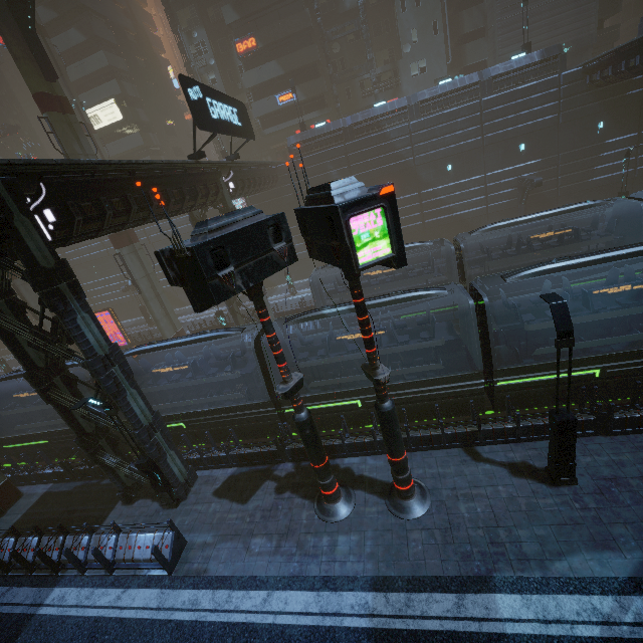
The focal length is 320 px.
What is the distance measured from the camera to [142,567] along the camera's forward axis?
10.5 meters

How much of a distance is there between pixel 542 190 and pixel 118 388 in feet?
119

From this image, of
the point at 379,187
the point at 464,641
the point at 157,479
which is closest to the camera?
the point at 379,187

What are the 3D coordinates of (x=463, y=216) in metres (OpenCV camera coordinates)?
(13.95, -10.30, 31.55)

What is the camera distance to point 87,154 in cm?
2270

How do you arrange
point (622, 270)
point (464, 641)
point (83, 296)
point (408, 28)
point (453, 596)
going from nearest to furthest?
point (464, 641) < point (453, 596) < point (83, 296) < point (622, 270) < point (408, 28)

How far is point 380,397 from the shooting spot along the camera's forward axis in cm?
853

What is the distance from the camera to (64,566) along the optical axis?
11.3m

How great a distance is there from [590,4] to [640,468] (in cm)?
4555

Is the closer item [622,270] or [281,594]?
[281,594]

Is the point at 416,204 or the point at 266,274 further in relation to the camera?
the point at 416,204

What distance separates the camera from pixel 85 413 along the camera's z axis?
11188 millimetres

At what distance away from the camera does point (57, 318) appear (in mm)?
10547

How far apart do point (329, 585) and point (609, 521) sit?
7.49 meters

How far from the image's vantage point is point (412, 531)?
9.35 m

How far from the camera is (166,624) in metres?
8.95

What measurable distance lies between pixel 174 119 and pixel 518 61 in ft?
159

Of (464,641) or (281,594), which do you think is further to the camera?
(281,594)

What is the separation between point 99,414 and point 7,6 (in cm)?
2634

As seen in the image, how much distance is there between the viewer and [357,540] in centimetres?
957

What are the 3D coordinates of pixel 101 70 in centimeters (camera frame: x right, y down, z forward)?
(-2800, -3197, 4100)

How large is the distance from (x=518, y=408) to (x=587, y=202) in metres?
11.1

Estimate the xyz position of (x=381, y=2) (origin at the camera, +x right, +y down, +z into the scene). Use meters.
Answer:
(7.11, -37.92, 38.22)
